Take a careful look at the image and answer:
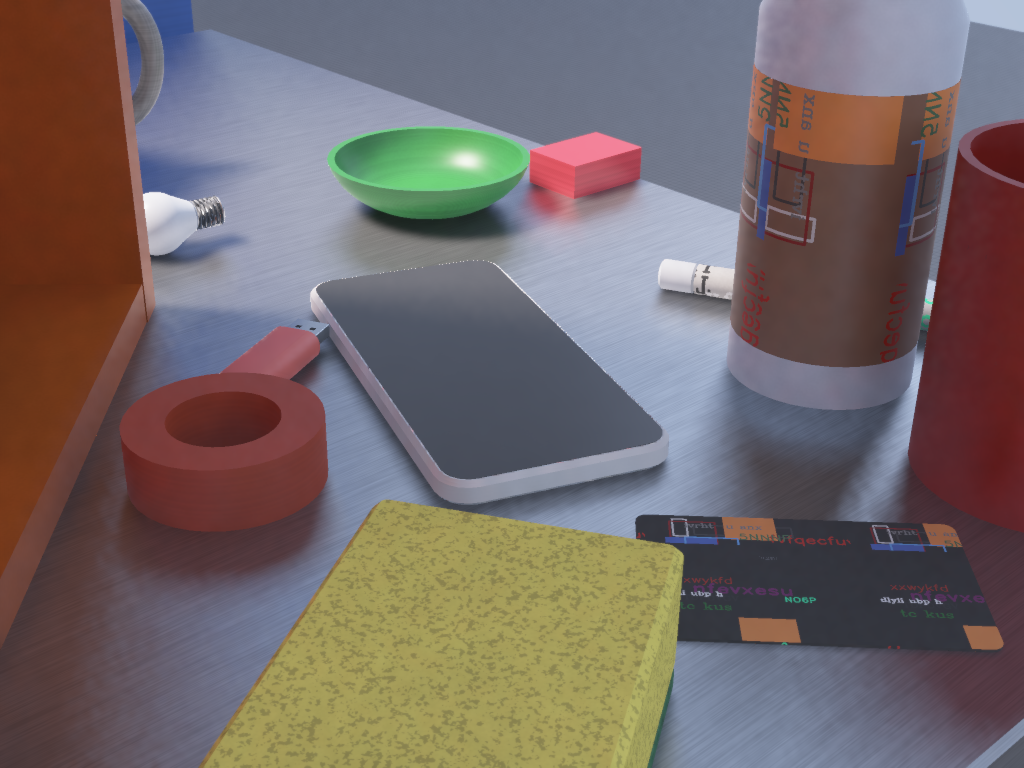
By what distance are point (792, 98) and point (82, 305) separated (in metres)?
0.239

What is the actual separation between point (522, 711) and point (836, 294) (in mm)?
210

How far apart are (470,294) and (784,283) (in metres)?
0.118

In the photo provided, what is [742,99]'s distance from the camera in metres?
4.109

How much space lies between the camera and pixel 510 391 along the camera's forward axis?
16.90 inches

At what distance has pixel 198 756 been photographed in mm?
298

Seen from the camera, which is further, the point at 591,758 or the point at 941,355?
the point at 941,355

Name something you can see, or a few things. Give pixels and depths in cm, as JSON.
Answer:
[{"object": "bulb", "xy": [178, 219], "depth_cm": 53.3}, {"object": "card", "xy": [825, 583], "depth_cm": 35.5}]

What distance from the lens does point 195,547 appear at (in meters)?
0.367

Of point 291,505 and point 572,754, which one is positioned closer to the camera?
point 572,754

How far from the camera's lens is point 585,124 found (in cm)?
387.1

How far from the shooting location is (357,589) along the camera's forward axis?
11.32 inches

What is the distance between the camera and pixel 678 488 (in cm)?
39.6

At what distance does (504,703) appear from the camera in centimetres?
25.7

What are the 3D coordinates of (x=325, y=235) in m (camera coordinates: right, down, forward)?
(-0.075, -0.060, 0.564)

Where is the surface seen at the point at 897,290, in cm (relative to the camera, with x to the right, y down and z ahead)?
(11.6, -2.8, 42.4)

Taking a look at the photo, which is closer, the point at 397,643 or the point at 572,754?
the point at 572,754

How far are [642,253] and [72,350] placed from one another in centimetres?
22.4
